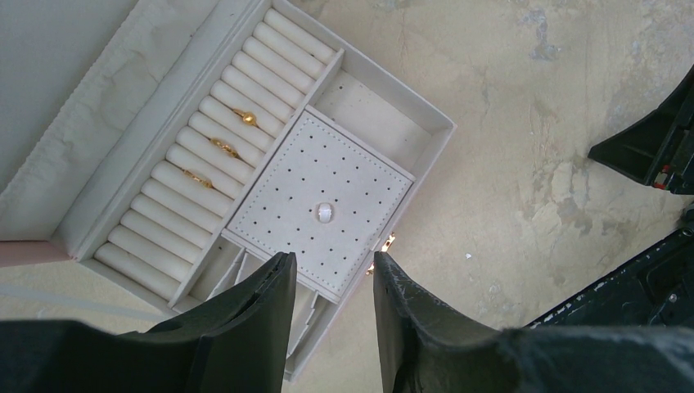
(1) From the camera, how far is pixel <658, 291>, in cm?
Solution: Estimated at 38.3 cm.
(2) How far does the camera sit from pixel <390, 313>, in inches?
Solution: The depth is 3.5 in.
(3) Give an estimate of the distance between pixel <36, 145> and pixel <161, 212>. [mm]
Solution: Straight line: 81 mm.
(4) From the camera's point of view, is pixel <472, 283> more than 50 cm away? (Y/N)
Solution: N
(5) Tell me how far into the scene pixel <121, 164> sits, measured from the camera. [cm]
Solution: Its depth is about 22.8 cm.
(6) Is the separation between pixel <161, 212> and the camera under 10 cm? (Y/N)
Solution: N
